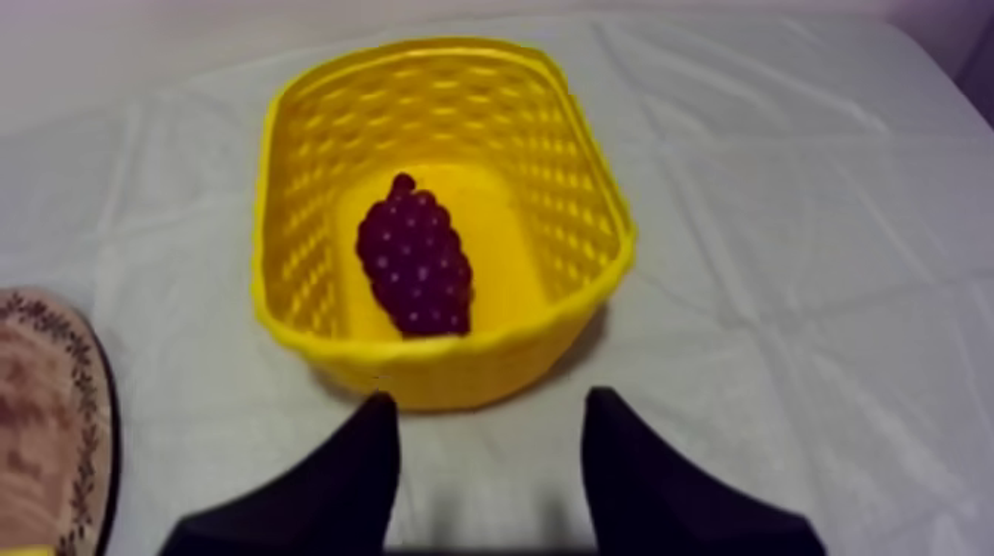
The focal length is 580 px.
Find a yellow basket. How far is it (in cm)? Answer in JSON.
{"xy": [450, 111], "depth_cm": 39.0}
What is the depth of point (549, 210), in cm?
36.2
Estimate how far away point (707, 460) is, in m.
0.310
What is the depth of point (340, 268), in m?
0.363
